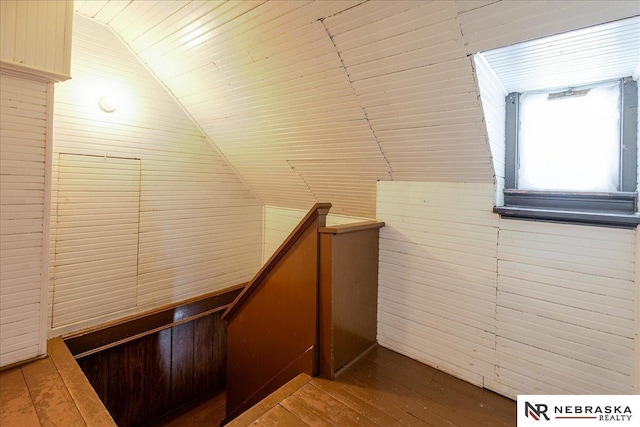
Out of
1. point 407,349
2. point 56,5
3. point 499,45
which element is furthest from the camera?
point 407,349

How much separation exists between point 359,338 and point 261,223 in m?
2.03

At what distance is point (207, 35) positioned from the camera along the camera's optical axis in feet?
6.89

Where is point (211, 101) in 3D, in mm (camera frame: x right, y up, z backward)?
(-924, 954, -2742)

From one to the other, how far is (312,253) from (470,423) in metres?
1.29

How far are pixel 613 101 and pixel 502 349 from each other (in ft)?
5.20

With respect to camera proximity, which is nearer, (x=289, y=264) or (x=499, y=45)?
(x=499, y=45)

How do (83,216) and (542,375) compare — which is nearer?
(542,375)

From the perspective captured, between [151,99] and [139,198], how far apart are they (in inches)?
34.1

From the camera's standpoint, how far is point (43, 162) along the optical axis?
1.88 meters

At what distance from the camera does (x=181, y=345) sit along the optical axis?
124 inches

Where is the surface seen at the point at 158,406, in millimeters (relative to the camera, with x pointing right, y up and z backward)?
(-1495, -1786, -2980)

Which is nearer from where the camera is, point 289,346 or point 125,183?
point 289,346

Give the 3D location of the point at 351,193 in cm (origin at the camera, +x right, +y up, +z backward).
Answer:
(28, 18, -291)

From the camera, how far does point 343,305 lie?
7.21 ft

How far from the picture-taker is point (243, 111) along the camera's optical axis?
2660mm

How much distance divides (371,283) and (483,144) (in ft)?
4.17

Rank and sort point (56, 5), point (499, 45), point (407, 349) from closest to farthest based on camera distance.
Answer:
point (499, 45) → point (56, 5) → point (407, 349)

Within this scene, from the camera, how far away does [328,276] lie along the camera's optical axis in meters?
2.08

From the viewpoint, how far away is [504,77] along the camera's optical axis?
1.94 m

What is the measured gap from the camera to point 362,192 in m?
2.80

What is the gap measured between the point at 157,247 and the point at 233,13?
2.10 metres

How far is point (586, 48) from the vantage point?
1594 millimetres
